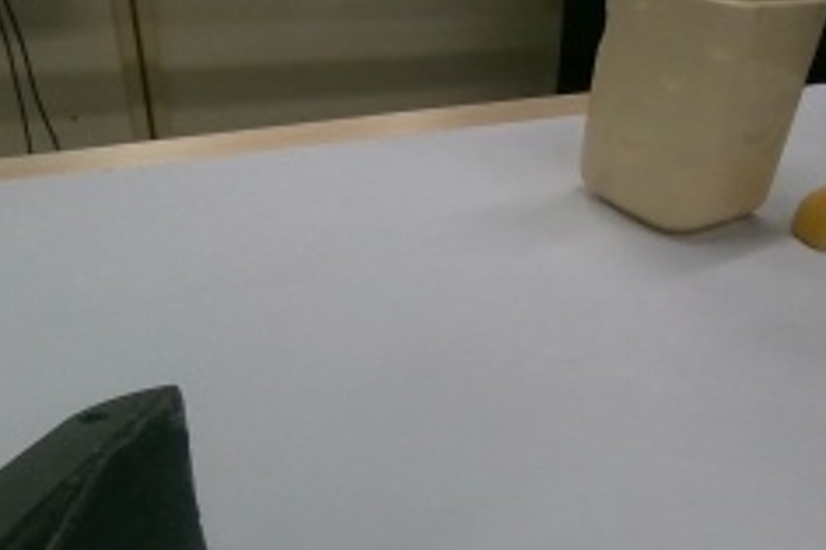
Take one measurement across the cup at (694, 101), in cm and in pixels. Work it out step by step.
Real size ~ 9.5 cm
Edges: (592, 81), (787, 119)
Size in the image = sqrt((787 - 592)**2 + (119 - 81)**2) = 199 px
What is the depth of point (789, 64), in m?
0.34
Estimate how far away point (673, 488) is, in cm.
23.0
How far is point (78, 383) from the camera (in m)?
0.24
